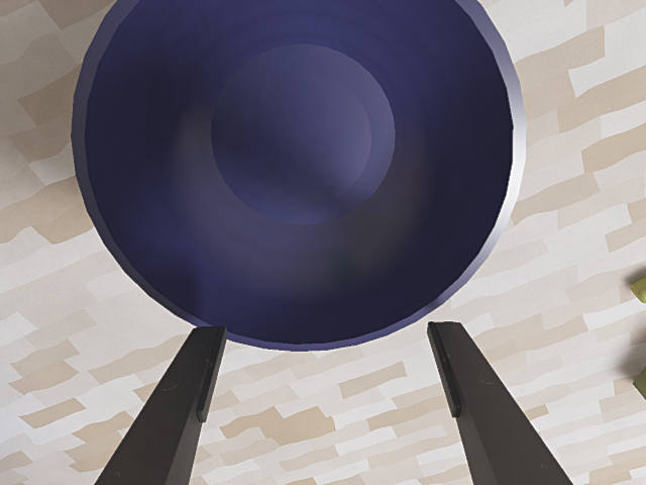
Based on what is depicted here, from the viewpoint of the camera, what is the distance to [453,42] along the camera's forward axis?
0.108 meters

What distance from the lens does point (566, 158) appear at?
15.3cm

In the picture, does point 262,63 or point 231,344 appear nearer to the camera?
point 262,63

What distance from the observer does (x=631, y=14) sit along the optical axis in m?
0.132

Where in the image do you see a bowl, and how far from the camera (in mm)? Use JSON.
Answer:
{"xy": [299, 160], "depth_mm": 146}

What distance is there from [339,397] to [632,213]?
0.138 meters

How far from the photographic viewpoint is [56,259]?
16.6 cm

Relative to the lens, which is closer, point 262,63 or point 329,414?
point 262,63

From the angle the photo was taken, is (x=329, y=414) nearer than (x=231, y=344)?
No

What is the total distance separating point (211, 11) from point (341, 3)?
1.27 inches

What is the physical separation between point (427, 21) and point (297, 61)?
0.040 metres

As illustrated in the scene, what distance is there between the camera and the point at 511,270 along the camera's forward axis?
17.5 centimetres

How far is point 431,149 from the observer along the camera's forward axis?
137mm

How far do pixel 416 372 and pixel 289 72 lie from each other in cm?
13.6

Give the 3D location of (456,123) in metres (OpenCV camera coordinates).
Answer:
(0.037, -0.033, 0.126)

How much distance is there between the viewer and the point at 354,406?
0.687 feet

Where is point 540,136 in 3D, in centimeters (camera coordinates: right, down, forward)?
(7.1, -3.5, 14.9)

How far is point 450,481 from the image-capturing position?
240 millimetres
